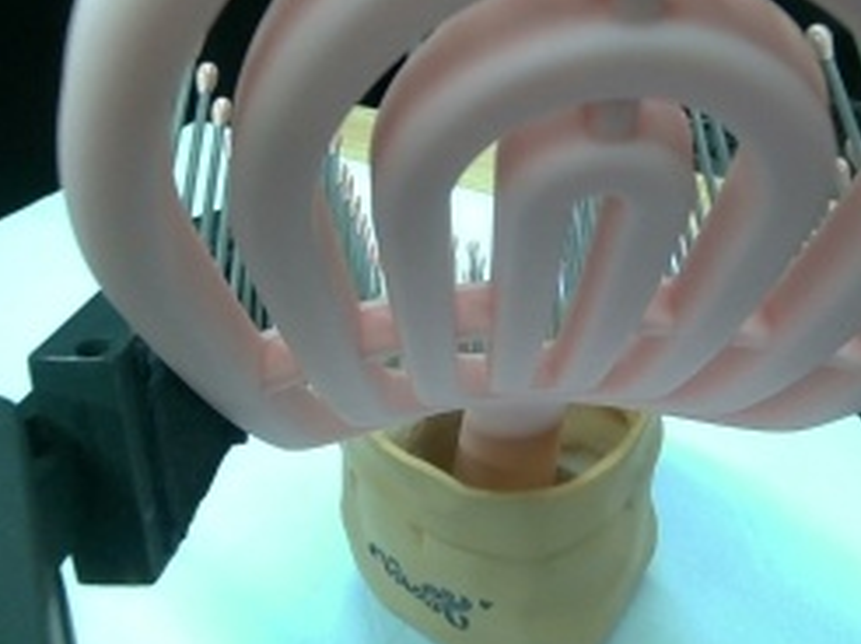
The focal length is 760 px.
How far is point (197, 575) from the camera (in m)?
0.23
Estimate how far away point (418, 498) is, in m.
0.16
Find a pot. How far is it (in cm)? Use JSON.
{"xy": [498, 540], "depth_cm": 15.4}
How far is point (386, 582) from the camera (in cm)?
19.3
